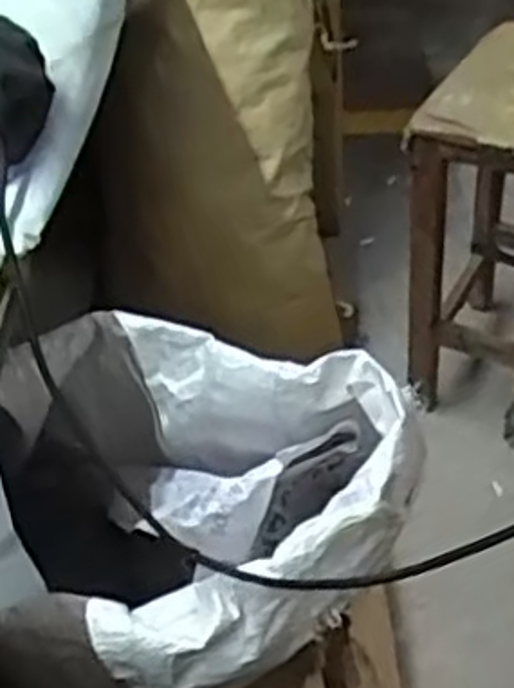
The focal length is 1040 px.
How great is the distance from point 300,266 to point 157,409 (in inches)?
36.92

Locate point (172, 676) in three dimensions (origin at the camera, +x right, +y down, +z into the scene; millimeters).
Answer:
(-48, 189, 610)

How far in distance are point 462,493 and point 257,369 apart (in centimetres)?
102.7

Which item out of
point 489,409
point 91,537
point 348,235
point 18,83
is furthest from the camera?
point 348,235

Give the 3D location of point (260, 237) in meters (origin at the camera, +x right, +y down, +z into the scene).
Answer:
(0.006, -0.172, 1.667)

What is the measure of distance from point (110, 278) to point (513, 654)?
30.76 inches

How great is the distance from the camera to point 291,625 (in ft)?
2.018

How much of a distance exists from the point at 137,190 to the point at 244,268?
20.9 centimetres

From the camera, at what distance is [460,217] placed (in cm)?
196.2

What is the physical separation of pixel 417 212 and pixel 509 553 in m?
0.490

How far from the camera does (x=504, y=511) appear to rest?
154.5cm

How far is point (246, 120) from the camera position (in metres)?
1.632

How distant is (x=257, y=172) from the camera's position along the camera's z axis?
65.17 inches

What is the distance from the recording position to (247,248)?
1660 mm

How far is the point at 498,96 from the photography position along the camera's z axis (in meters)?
1.392

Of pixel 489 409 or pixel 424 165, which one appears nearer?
pixel 424 165

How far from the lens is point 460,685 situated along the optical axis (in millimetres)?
1280

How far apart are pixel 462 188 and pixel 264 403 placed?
129.9 cm

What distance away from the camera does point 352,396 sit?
701 mm

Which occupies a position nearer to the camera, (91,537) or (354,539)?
(354,539)

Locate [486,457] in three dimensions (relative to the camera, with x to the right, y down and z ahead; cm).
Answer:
(37.9, 18.7, 170.6)

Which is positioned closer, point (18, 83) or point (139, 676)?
point (139, 676)

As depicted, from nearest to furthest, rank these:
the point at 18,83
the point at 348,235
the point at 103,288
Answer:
the point at 18,83 < the point at 103,288 < the point at 348,235
